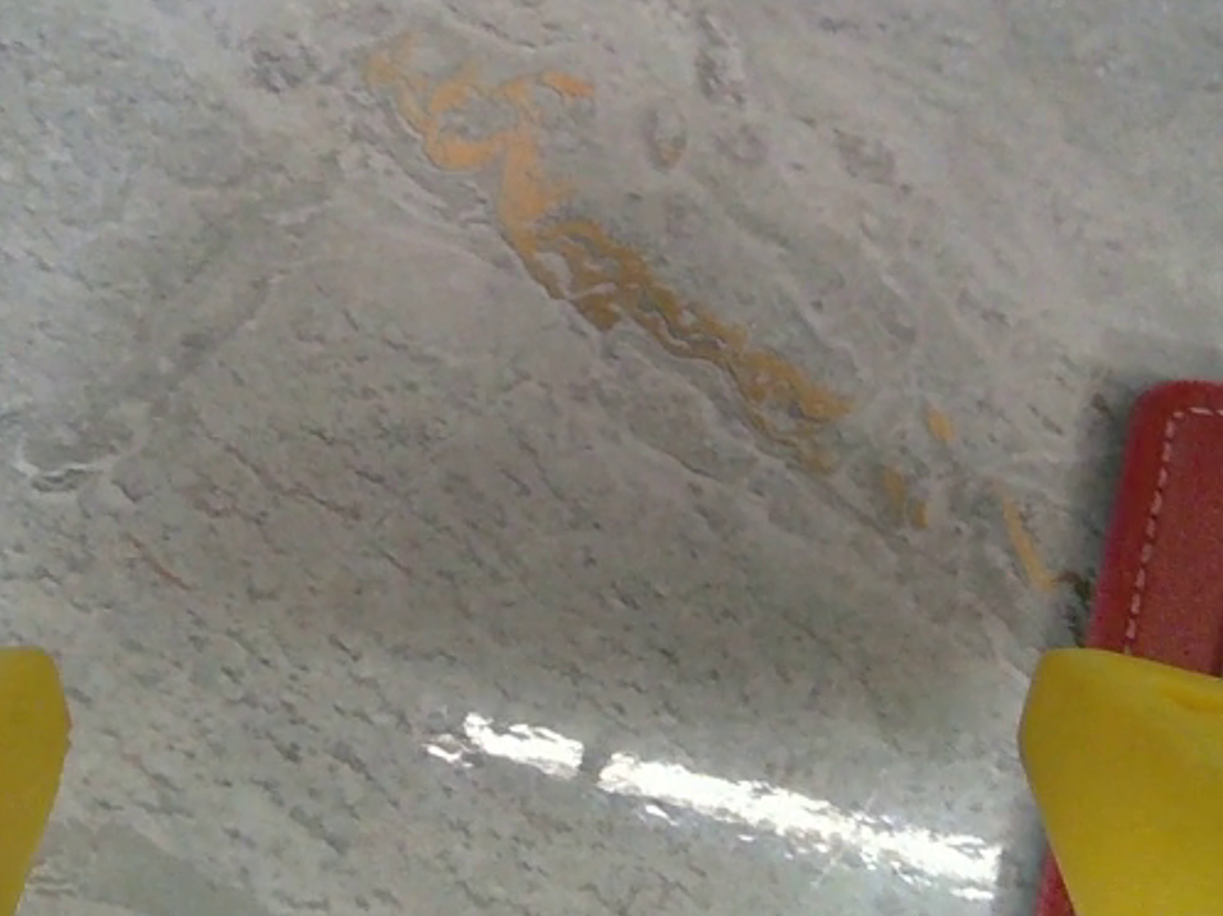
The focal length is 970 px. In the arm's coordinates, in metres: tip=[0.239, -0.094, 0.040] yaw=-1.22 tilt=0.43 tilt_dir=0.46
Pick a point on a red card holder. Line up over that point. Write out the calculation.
Red card holder: at (1199, 438)
Going straight down, the gripper lands at: (552, 618)
Error right in the image: about 0.077 m
Error up in the image: about 0.023 m
Image right, in the arm's axes = (cos(yaw), sin(yaw)) = (cos(-1.22), sin(-1.22)) = (0.344, -0.939)
Image up, in the arm's axes = (-sin(yaw), cos(yaw)) = (0.939, 0.344)
Move = error right * image right + error up * image up = 0.077 * (0.344, -0.939) + 0.023 * (0.939, 0.344) = (0.048, -0.064) m
New position = tip + move = (0.239, -0.094) + (0.048, -0.064) = (0.287, -0.158) m
Length of the move = sqrt(0.048^2 + (-0.064)^2) = 0.080 m
Lined up before the move (within 0.02 m)? 0.080 >= 0.02, so no
